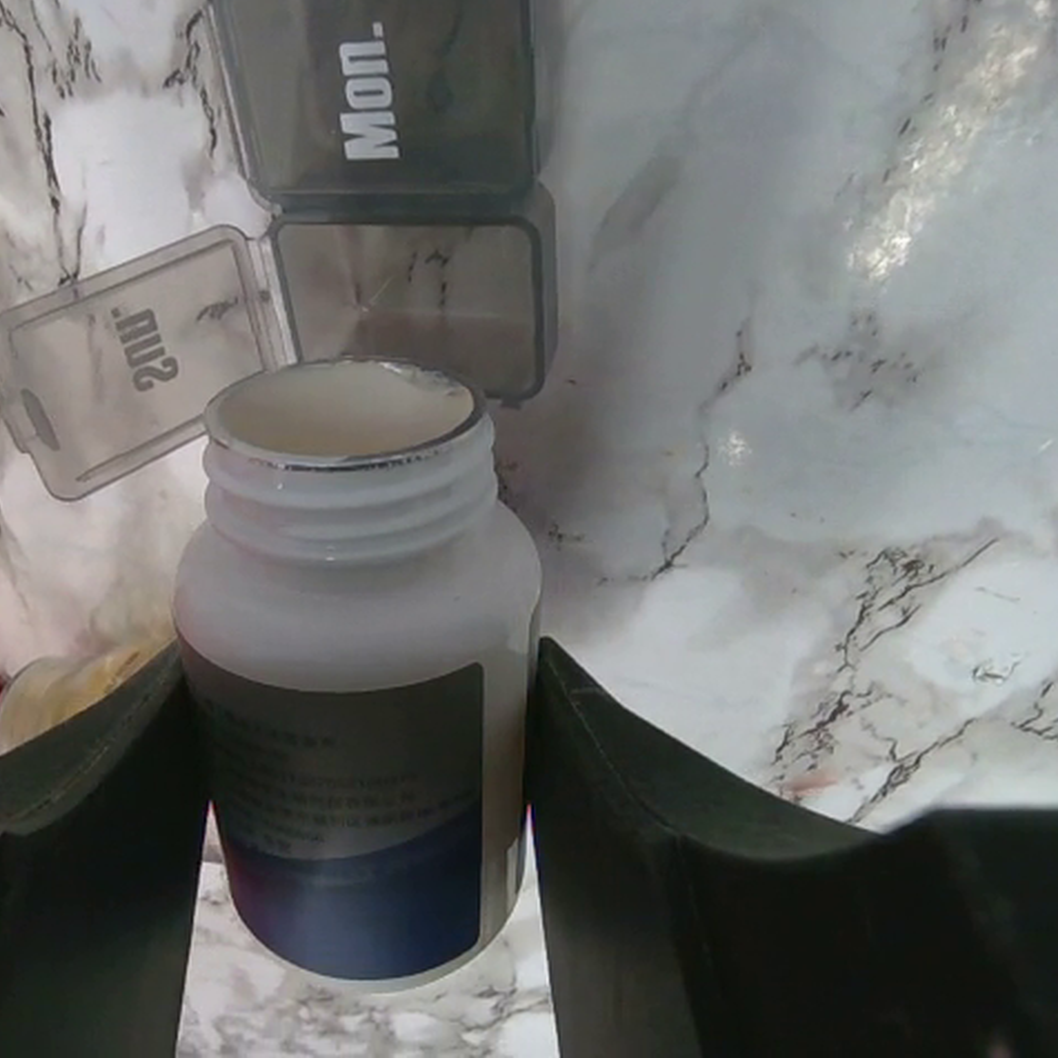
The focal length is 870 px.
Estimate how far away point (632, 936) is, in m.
0.073
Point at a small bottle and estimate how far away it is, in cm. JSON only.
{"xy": [358, 585], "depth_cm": 10.0}
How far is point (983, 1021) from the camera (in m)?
0.033
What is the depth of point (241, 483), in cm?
9.9
